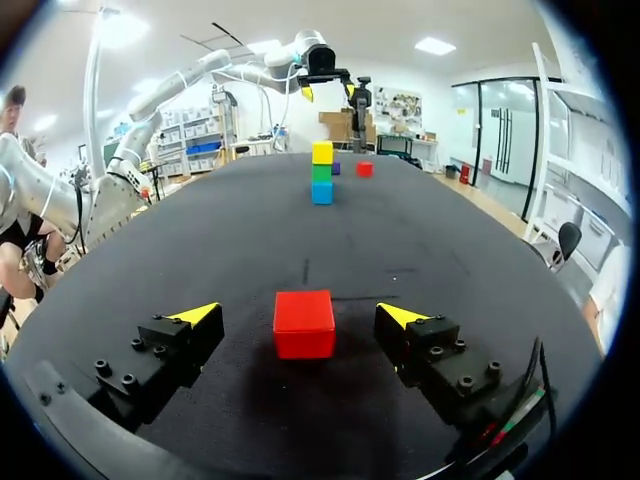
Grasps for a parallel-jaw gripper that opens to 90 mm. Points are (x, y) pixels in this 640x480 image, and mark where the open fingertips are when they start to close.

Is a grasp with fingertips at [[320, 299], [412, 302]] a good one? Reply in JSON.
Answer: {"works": false, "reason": "slips"}

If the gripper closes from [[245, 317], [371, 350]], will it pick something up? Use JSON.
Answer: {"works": true}

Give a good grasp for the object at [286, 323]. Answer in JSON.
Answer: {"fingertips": [[260, 334], [347, 330]]}

